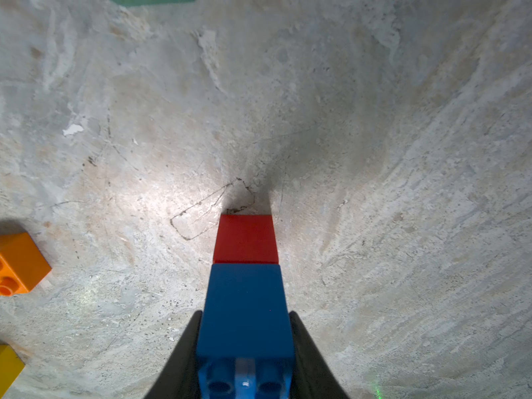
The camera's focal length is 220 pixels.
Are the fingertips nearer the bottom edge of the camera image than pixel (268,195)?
Yes.
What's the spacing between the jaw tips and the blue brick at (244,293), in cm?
Around 1.6 centimetres, I'd say.
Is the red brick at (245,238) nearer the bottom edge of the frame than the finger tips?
No.
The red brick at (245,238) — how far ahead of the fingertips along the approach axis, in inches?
1.4 inches or so.
